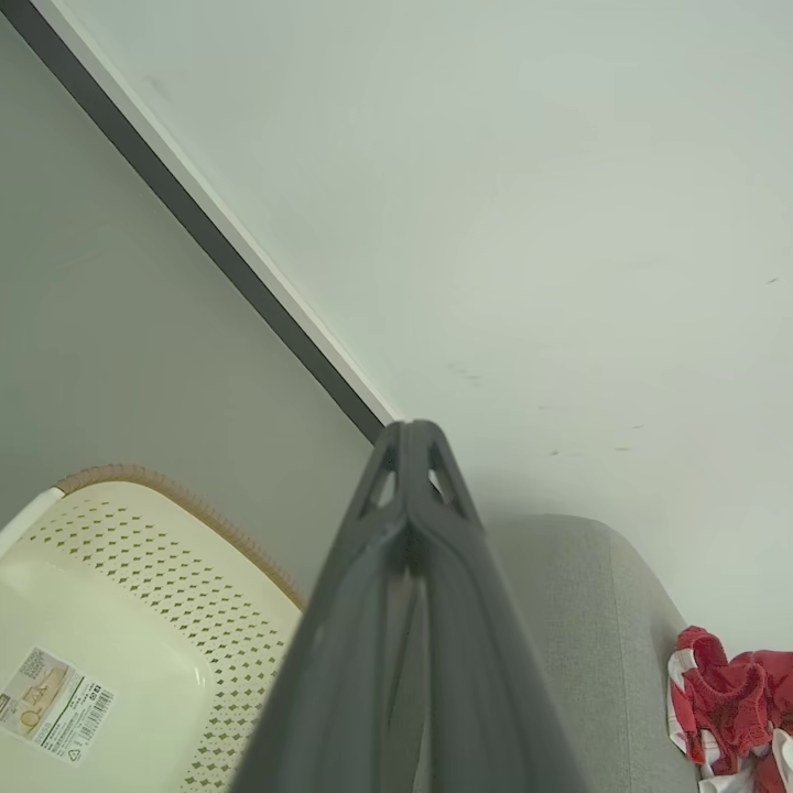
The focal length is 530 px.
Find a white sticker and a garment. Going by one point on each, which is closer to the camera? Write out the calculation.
White sticker: pixel (53, 703), depth ≈ 42.7 cm
Garment: pixel (748, 703), depth ≈ 54.1 cm
Comparison: 42.7 < 54.1
Closer: white sticker
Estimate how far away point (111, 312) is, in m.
0.571
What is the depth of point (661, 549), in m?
0.923
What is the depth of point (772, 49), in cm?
47.1
